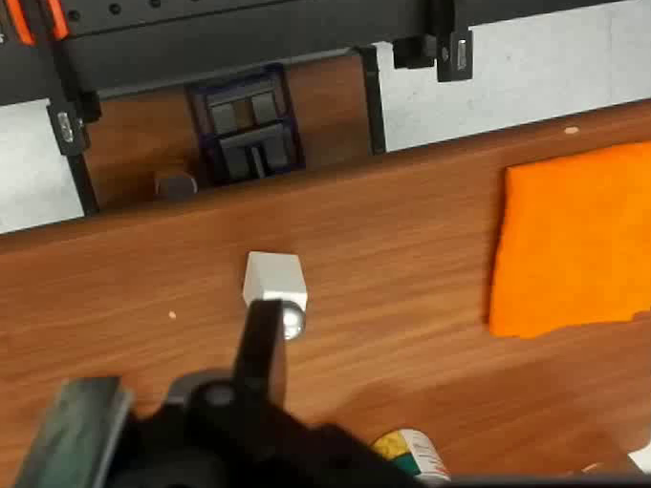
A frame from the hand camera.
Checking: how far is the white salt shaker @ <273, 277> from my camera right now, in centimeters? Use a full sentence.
Measured from the camera, the white salt shaker @ <273, 277> is 46.9 centimeters away.
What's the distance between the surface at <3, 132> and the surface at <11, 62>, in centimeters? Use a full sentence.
Between the surface at <3, 132> and the surface at <11, 62>, the distance is 73.2 centimeters.
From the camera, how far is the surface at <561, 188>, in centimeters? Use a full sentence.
The surface at <561, 188> is at a depth of 52.8 centimeters.
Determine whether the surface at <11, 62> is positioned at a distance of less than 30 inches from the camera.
yes
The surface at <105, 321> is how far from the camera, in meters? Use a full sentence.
Along the camera's viewing axis, the surface at <105, 321> is 0.492 meters out.
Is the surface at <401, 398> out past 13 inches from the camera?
yes
